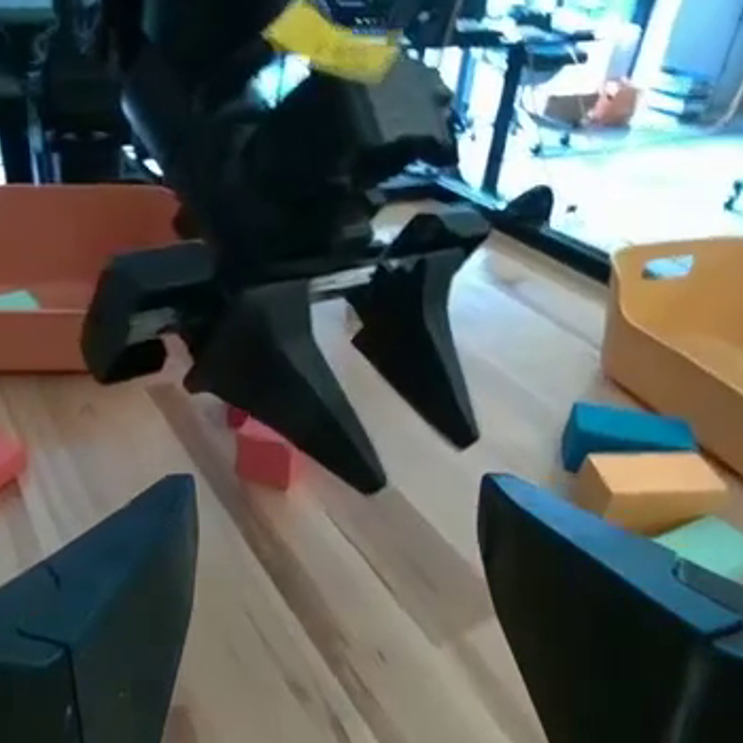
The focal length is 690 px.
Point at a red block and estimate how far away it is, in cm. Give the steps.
Pixel: (264, 455)
Edges: (236, 442), (294, 472)
Span in the image = √((294 − 236)² + (472 − 442)²) = 65 px
Actual span ≈ 3.4 cm
Distance = focal length × actual span ÷ span in the image = 690 × 3.4 ÷ 65 = 36.1 cm
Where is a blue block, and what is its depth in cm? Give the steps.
Pixel: (603, 427)
Edges: (562, 438), (680, 419)
Span in the image = √((680 − 562)² + (438 − 419)²) = 120 px
Actual span ≈ 6.4 cm
Distance = focal length × actual span ÷ span in the image = 690 × 6.4 ÷ 120 = 36.8 cm
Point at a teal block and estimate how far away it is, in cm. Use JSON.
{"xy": [707, 542], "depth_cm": 31.8}
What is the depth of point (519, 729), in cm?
25.6
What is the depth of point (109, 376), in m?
0.24
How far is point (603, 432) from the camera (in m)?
0.37
